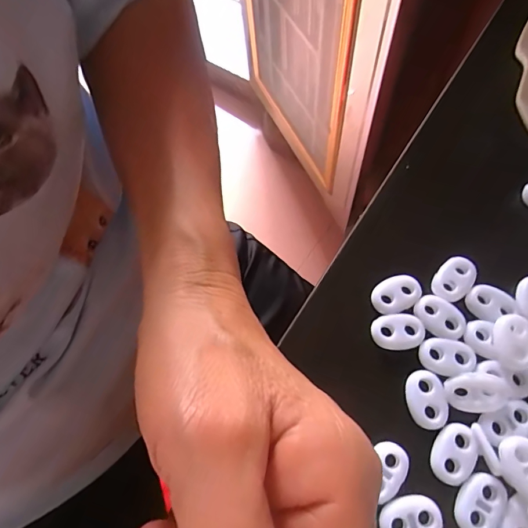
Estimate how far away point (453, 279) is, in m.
0.180
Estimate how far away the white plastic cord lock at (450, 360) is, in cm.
17.1
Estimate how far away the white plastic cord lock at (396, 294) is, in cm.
18.3
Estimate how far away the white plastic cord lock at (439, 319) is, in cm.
17.6
